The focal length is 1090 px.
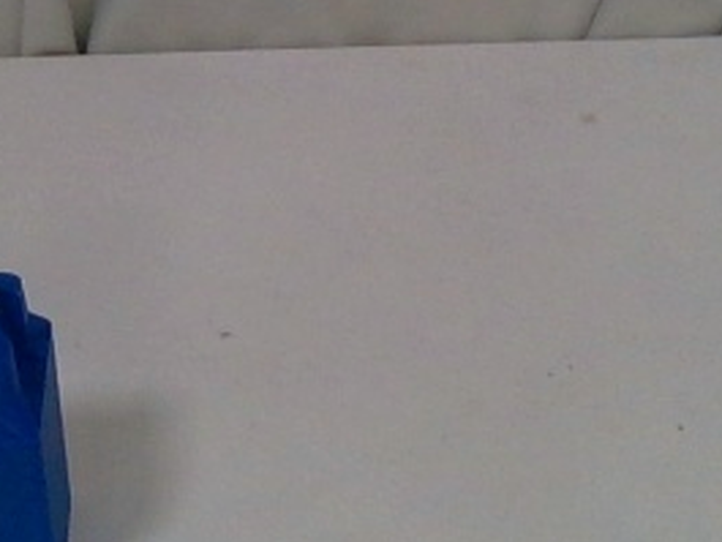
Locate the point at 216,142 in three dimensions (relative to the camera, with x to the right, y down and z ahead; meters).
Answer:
(-0.069, -0.061, 0.512)

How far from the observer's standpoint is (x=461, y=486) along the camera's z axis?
1.150 ft

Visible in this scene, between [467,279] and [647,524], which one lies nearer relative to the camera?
[647,524]

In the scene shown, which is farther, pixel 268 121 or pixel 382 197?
pixel 268 121

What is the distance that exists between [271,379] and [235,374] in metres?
0.013

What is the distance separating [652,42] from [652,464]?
34.5 centimetres

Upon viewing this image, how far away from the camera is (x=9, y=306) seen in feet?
0.851

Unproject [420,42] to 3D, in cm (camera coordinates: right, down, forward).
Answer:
(3.4, -13.1, 61.7)

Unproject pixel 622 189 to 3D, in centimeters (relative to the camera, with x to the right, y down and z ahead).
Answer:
(11.6, -3.7, 50.0)

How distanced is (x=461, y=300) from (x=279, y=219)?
0.088 m

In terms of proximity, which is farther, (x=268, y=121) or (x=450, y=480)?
(x=268, y=121)

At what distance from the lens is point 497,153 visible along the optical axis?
1.708 feet

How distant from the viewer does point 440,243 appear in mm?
459

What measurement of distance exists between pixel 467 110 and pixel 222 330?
0.211 meters

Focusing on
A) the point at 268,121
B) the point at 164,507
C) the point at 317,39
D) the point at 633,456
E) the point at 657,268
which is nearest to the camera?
the point at 164,507

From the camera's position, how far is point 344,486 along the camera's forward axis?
34.6 centimetres

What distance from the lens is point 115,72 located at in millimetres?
569

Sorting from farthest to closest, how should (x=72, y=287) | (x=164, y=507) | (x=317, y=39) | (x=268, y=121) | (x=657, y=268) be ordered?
(x=317, y=39) > (x=268, y=121) > (x=657, y=268) > (x=72, y=287) > (x=164, y=507)

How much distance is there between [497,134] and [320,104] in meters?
0.090

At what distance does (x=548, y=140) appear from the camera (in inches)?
20.99

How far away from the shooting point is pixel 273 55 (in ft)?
1.969

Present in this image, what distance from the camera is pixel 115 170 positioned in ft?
1.594

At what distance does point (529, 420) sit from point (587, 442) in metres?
0.019
